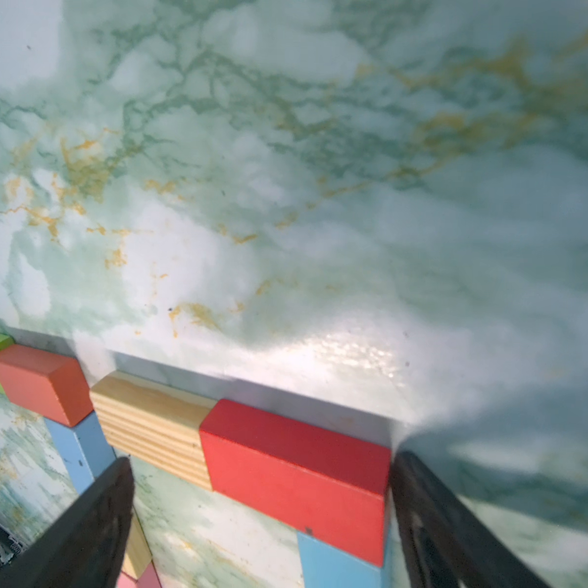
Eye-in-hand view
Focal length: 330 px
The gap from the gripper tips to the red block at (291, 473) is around 0.4 inches.
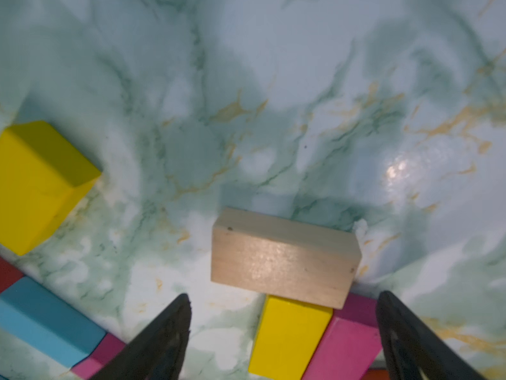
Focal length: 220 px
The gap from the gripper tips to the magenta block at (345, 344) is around 1.5 inches.
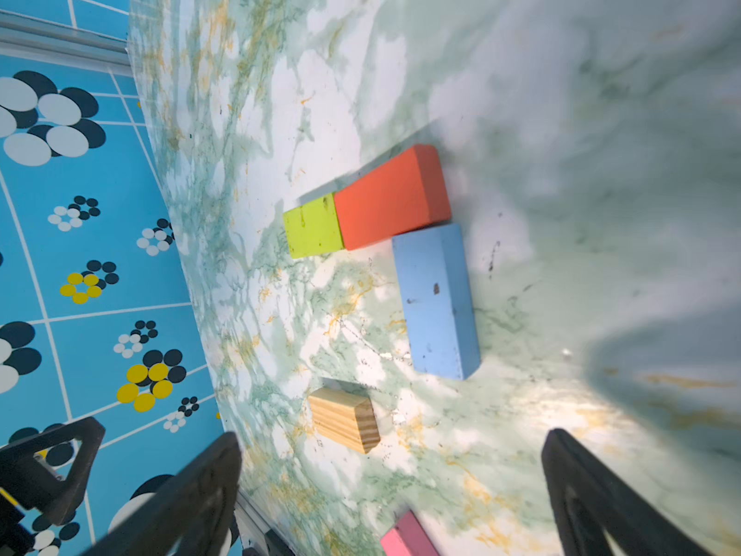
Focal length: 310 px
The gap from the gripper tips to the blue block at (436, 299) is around 2.2 inches.
